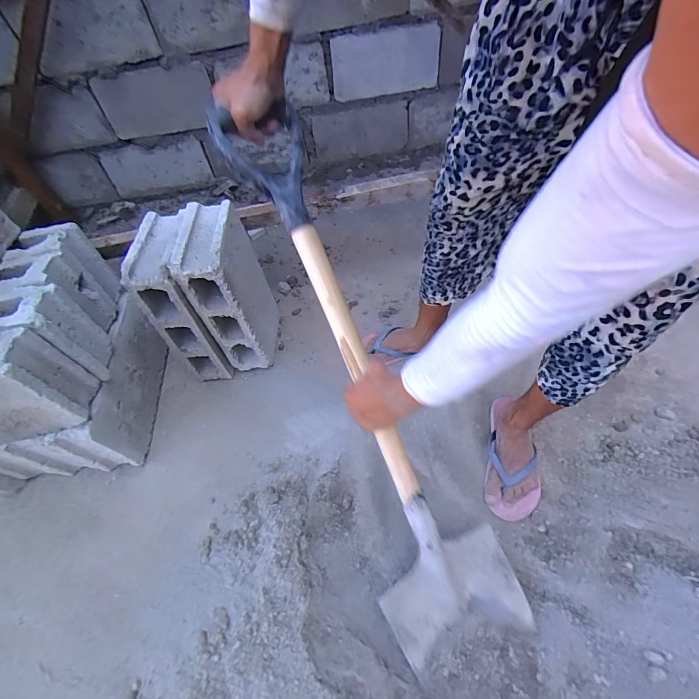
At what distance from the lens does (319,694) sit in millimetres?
477

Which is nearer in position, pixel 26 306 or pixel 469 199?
pixel 469 199

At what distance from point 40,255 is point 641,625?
125.9 centimetres

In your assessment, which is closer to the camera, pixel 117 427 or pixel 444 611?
pixel 444 611

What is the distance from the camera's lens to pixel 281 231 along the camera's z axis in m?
1.359

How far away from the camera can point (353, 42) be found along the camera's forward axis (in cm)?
130.4

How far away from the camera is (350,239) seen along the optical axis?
133.3 cm

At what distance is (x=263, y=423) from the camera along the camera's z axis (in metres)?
0.908

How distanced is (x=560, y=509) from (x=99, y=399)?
989 mm

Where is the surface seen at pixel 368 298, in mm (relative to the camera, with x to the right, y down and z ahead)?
(61, -161, 1121)

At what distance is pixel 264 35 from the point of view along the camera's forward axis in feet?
1.341

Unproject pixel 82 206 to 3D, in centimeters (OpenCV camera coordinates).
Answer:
(-118.1, -63.2, 158.0)

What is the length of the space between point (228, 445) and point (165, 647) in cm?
38.4

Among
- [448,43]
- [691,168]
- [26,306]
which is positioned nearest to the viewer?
[691,168]

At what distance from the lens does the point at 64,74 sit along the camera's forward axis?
1.255 metres

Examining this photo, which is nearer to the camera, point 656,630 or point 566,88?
point 566,88

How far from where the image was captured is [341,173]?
160.9 centimetres

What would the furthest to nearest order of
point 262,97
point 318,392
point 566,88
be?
point 318,392, point 262,97, point 566,88

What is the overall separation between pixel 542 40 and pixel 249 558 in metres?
0.905

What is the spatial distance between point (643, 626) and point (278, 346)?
935 mm

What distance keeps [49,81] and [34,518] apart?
1428 millimetres

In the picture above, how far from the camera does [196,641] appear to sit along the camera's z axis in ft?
2.051

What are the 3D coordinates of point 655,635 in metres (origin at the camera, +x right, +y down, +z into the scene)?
(0.468, 0.438, 0.546)
